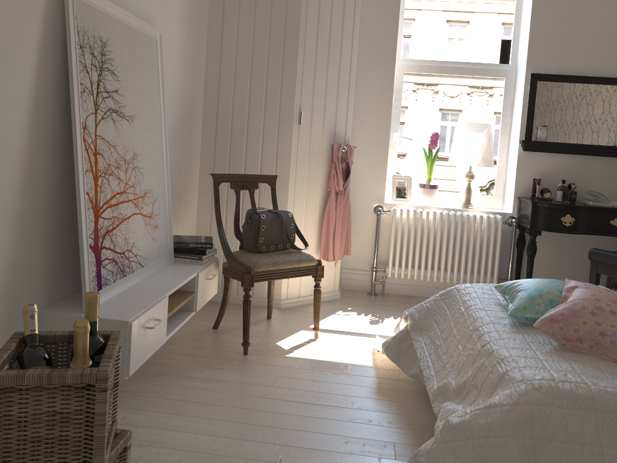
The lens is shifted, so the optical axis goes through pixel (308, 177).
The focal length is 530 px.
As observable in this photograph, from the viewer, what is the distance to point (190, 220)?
11.3ft

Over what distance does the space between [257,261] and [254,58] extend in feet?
4.62

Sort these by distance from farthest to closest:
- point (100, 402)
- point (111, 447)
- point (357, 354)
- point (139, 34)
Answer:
point (357, 354)
point (139, 34)
point (111, 447)
point (100, 402)

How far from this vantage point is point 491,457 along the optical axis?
4.29ft

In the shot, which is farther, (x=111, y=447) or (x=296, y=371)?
(x=296, y=371)

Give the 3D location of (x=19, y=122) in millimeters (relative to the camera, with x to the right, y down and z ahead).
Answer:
(-913, -176, 1680)

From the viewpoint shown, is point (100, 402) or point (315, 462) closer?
point (100, 402)

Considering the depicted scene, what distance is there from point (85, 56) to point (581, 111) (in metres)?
3.41

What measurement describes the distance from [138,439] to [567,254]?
10.8 ft

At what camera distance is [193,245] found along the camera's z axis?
2.75 m

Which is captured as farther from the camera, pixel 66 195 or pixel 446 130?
pixel 446 130

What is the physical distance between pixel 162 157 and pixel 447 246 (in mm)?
2318

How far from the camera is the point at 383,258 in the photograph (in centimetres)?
410

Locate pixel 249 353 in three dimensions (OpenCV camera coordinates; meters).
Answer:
(-0.31, 0.91, 2.74)

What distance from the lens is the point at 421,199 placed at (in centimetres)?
410

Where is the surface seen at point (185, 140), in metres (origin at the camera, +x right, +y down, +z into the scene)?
(-0.75, -0.23, 3.22)

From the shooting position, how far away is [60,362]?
145cm

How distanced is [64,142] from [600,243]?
3681 mm

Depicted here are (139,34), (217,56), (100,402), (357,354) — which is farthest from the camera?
(217,56)

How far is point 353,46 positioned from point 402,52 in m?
0.70

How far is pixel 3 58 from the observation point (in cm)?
158

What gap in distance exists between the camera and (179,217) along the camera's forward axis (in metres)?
3.24

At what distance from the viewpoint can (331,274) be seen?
3796 mm
